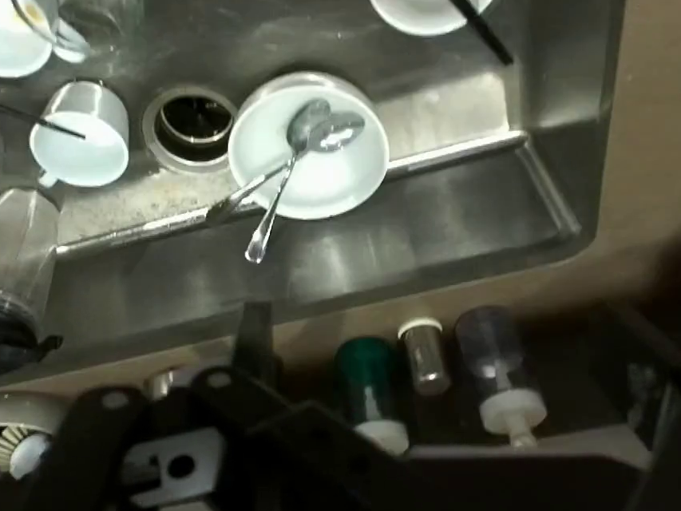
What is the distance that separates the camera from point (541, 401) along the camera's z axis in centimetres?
54.6

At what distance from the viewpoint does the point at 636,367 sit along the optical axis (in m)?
0.138

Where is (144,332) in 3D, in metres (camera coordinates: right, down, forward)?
(-0.216, 0.085, 0.636)

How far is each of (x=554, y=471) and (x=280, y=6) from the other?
0.500 metres

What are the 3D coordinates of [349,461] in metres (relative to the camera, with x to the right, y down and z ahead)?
(0.001, 0.030, 0.085)

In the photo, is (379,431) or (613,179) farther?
(379,431)

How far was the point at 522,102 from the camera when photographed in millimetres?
594

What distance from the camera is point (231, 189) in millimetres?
659

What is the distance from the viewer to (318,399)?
68.3 centimetres

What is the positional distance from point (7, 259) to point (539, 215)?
20.81 inches

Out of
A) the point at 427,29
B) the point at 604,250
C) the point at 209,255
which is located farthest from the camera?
the point at 209,255

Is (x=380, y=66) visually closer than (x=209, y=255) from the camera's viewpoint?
Yes

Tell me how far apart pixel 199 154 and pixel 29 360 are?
270 mm

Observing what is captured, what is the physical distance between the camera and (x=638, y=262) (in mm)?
566

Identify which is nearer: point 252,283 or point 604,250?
point 604,250

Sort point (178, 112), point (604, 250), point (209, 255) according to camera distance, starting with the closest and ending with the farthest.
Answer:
point (604, 250), point (178, 112), point (209, 255)

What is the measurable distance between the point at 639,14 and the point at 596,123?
0.096 meters

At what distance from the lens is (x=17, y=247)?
57.8 cm

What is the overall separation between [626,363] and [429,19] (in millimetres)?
393

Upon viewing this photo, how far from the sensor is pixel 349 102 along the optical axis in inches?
21.69

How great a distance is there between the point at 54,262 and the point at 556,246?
21.84 inches

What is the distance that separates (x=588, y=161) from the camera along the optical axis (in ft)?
1.603

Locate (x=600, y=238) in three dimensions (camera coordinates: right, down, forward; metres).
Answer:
(0.233, -0.015, 0.534)
